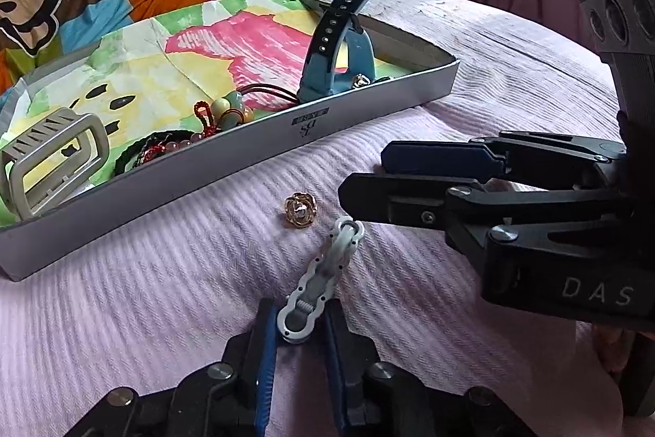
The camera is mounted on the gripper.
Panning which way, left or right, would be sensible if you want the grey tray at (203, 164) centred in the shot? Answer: left
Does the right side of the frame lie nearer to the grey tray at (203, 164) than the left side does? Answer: no
